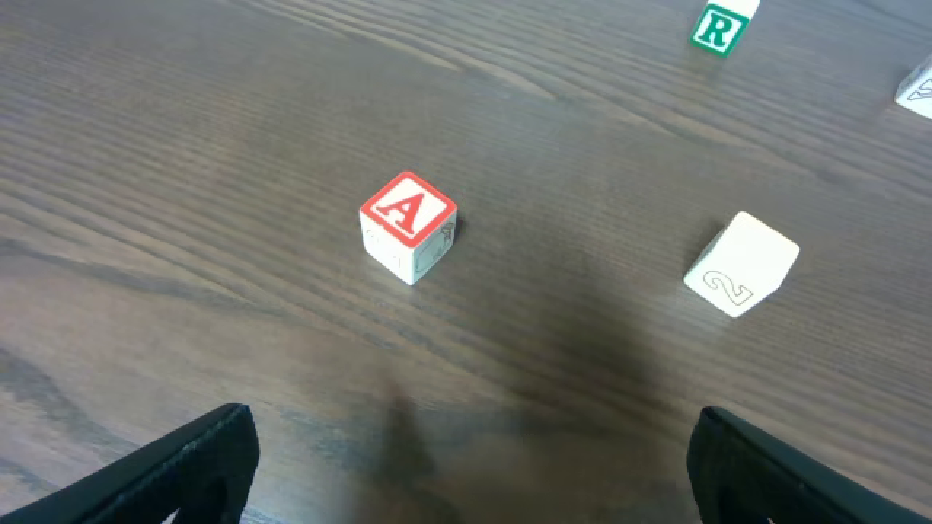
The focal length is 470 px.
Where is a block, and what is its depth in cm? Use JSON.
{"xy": [739, 270], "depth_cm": 20.2}
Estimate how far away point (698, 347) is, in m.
0.21
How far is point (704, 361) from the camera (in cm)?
20.8
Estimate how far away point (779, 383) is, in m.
0.21
